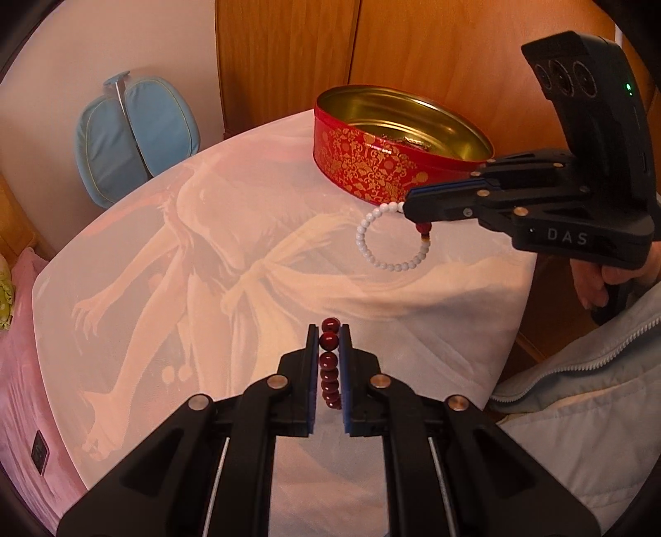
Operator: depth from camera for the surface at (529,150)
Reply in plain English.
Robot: Along the camera's viewing axis, the surface at (529,150) is 36.6 cm out.
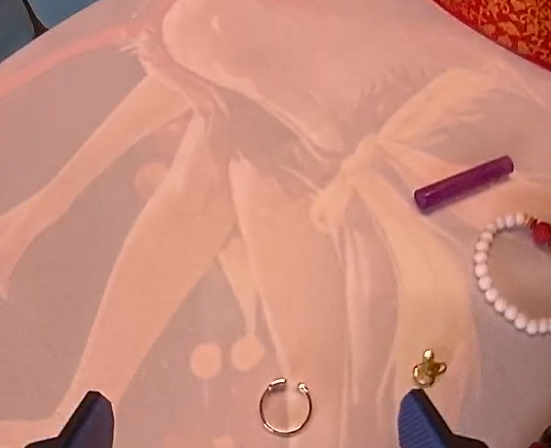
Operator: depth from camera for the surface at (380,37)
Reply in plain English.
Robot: Along the camera's viewing axis, the surface at (380,37) is 26.8 cm out.
